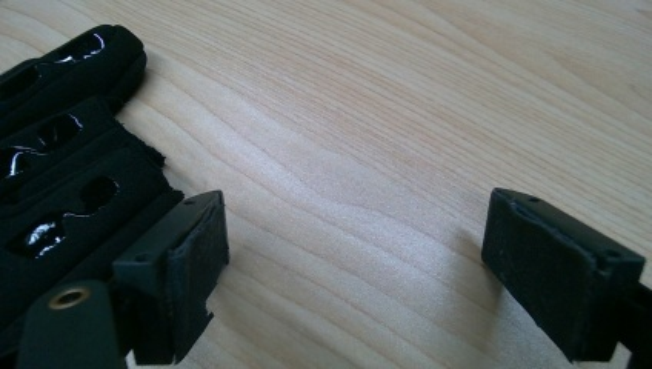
<question>Tell me: point 623,88 or point 505,200, which is nearer the camera?</question>
<answer>Point 505,200.</answer>
<question>between point 386,315 and point 494,80 which is further from camera</question>
<answer>Point 494,80.</answer>
<question>If I'm looking through this camera, how far away is point 131,188, in cm? Don't use digits.</question>
<answer>Ten centimetres.</answer>
<question>please estimate depth for point 580,160
Measure in cm. Don't use digits.</question>
<answer>Twelve centimetres.</answer>
<question>Compute the depth of point 268,97 in camera coordinates. Measure in cm. Don't use digits.</question>
<answer>Fourteen centimetres.</answer>
<question>Distance, point 623,88 to point 580,160, in cm? Don't use digits.</question>
<answer>Five centimetres.</answer>
